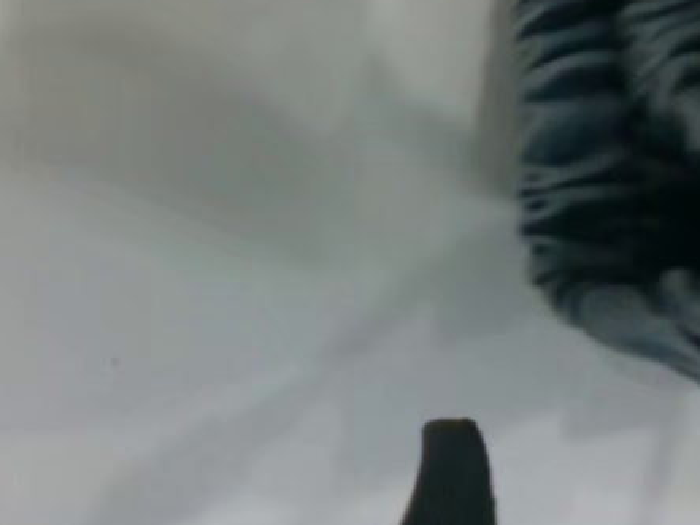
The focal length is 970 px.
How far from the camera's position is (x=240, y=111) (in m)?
0.126

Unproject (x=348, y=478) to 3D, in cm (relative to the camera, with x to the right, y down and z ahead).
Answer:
(0.0, 3.2, 14.3)

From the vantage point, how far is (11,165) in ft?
0.395

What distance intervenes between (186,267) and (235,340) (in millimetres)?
12

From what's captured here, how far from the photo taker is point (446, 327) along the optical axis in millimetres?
140

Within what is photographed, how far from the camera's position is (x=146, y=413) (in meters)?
0.131

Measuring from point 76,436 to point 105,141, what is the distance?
1.54 inches

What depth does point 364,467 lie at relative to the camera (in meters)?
0.143

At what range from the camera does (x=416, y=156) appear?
5.19 inches

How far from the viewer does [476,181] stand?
0.136 meters

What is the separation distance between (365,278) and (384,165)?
16 millimetres

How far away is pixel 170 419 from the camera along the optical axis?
0.133m

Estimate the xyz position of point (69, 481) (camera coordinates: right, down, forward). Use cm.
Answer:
(-3.8, 2.9, 13.1)
